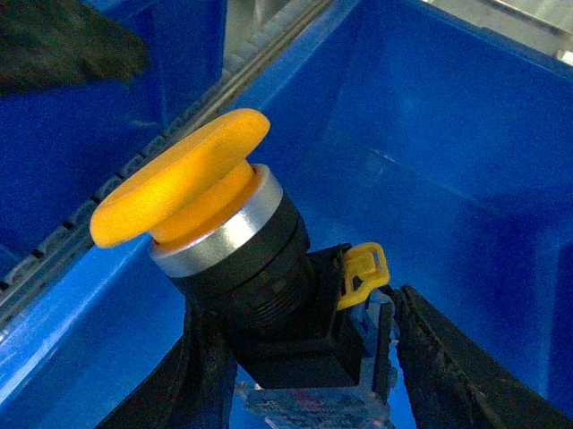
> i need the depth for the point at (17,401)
Roughly 12.9 cm.
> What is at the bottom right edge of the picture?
A black ribbed gripper finger
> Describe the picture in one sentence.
A black gripper holds a black object with a silver band and an orange disc-shaped end over a blue bin.
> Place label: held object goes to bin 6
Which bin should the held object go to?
Bin 6
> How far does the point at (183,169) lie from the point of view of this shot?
Roughly 6.6 cm.
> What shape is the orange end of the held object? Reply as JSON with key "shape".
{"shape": "round disc"}
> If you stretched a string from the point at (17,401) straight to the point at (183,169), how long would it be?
Roughly 12.7 cm.
